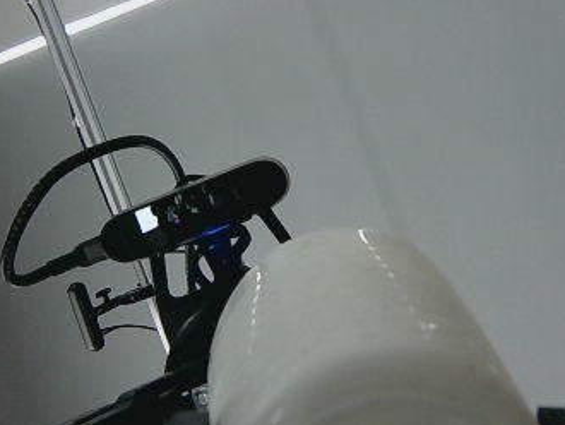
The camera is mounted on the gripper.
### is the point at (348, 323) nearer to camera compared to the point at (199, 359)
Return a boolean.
true

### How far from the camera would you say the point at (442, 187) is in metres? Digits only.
2.42

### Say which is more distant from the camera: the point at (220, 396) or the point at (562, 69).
point at (562, 69)

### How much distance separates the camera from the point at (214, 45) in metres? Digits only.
2.46

